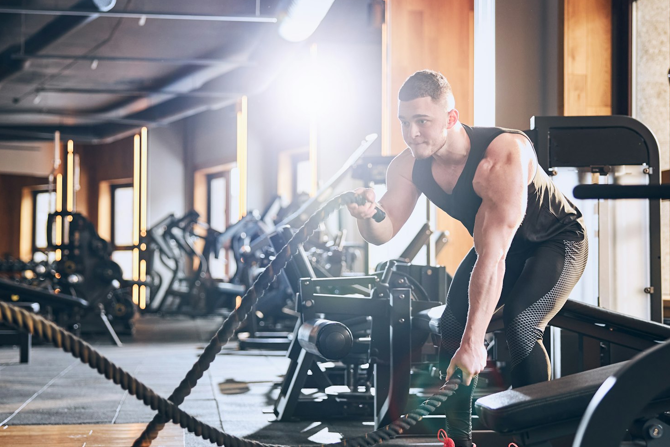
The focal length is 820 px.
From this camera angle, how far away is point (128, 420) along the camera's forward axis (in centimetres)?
364

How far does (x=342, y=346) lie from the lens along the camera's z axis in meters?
3.21

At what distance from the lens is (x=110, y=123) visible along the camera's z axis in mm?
12917

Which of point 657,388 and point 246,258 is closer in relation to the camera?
point 657,388

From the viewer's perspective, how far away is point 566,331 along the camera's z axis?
3230mm

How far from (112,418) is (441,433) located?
1.69m

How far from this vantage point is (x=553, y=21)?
437cm

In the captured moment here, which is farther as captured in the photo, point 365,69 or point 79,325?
point 365,69

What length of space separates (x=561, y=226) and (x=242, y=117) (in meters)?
8.53

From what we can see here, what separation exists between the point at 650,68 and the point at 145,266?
8487mm

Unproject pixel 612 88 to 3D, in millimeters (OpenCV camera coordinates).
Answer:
(1453, -707, 4233)

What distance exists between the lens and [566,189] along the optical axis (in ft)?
11.9

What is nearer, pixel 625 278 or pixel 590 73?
pixel 625 278

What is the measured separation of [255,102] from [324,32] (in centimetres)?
268

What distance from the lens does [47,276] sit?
7.88 metres

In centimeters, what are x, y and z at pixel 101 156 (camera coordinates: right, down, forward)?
(-395, -113, 1418)

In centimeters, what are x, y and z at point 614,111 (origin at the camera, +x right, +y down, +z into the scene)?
(146, -59, 422)

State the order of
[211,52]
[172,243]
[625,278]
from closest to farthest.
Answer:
[625,278] < [211,52] < [172,243]

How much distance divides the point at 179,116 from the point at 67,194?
3.51 m

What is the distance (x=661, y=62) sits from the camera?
4076 mm

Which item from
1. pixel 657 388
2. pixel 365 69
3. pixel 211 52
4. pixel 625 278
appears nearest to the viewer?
pixel 657 388

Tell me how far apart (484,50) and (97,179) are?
1071cm

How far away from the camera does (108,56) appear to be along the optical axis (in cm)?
919
